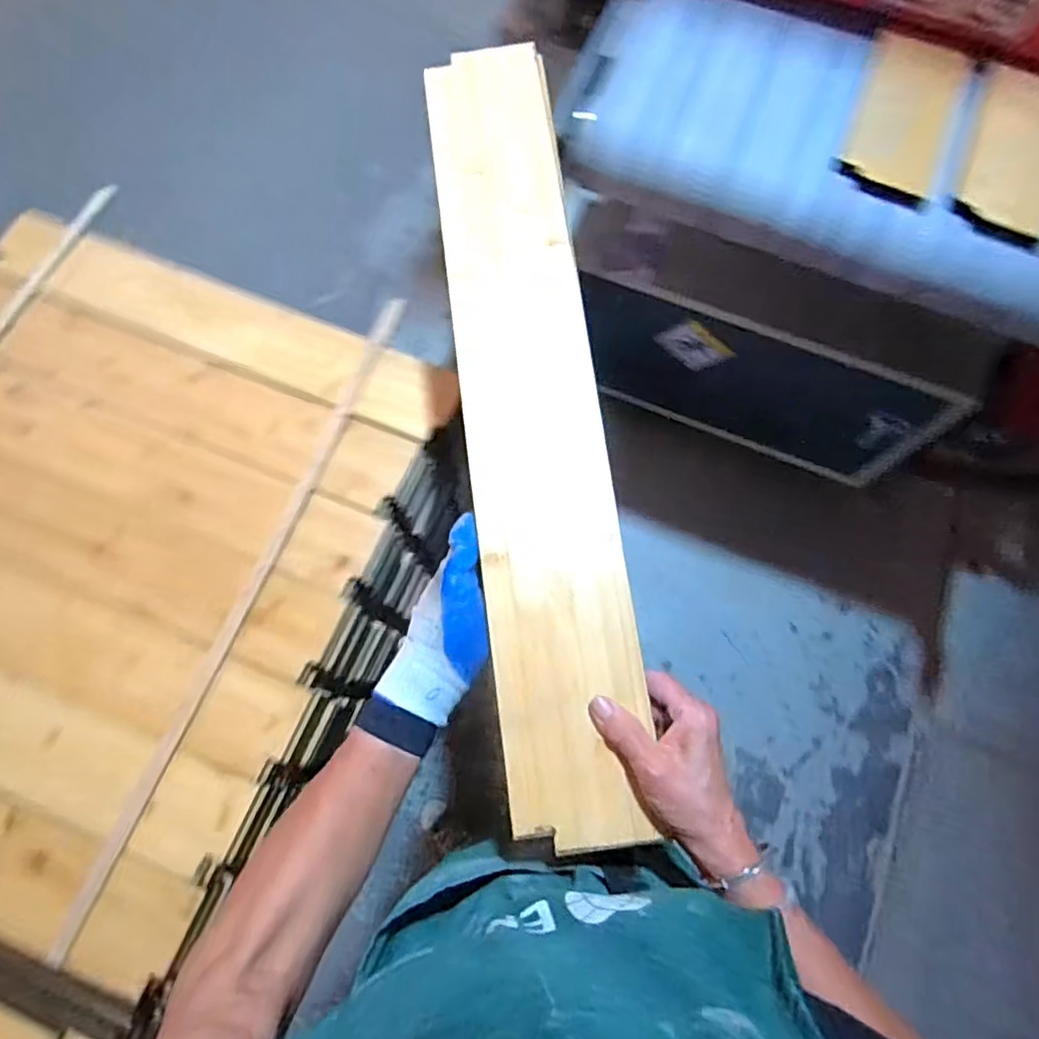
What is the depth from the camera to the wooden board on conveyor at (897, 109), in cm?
77.4
